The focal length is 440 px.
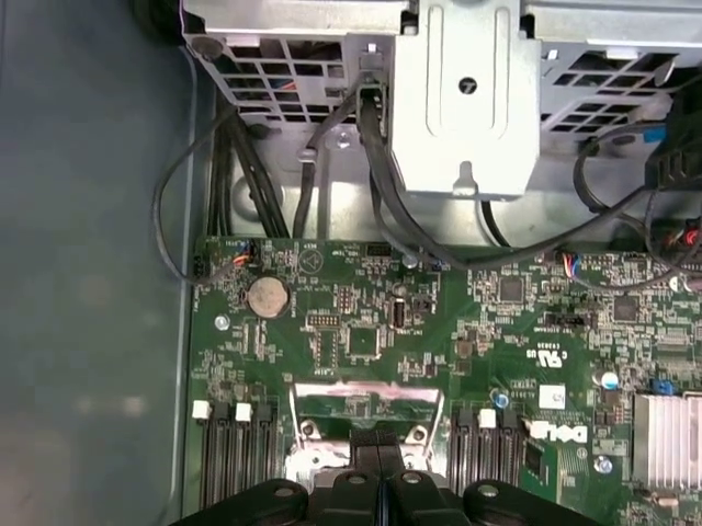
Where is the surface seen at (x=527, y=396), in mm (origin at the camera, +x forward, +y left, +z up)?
(218, -90, -65)

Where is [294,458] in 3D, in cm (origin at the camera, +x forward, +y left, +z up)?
(21.6, 2.7, -9.5)

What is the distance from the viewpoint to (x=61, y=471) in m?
0.129

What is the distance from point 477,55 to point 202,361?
0.184 metres

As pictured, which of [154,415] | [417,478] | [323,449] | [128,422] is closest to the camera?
[417,478]

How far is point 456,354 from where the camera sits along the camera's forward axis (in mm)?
219

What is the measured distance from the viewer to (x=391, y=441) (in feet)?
0.474

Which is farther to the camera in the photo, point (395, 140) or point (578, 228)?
point (578, 228)

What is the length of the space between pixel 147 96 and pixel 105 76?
3.0 centimetres

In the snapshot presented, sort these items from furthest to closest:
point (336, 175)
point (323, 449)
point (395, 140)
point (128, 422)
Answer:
point (336, 175) → point (323, 449) → point (128, 422) → point (395, 140)

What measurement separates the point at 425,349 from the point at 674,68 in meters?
0.153

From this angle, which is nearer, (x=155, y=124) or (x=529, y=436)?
(x=155, y=124)

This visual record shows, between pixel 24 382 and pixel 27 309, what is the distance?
0.019 meters

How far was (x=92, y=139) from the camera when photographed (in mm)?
136

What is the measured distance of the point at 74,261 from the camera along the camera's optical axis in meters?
0.129

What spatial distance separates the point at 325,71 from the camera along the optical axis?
0.570ft

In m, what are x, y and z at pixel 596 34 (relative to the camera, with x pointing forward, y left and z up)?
(0.144, -0.083, 0.078)

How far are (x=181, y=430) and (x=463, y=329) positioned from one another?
151 millimetres

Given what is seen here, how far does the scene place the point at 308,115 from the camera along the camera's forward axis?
221 mm

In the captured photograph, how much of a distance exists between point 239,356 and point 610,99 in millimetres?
209

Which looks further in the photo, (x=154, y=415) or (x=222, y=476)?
(x=222, y=476)

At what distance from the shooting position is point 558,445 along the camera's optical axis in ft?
0.711

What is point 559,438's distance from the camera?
0.217 m
